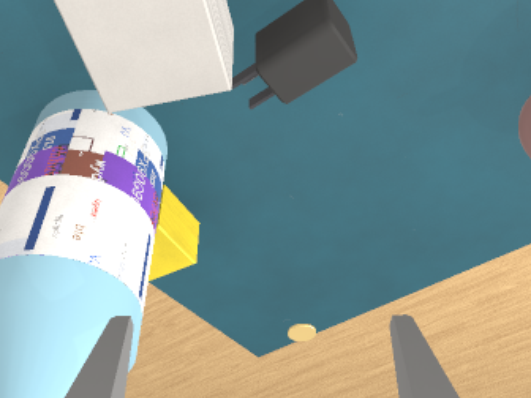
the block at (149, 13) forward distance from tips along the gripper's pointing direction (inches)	4
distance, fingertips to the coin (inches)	11
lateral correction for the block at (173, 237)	left
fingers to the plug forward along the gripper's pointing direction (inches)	5
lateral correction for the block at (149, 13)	left
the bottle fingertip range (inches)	3
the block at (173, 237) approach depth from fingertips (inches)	5
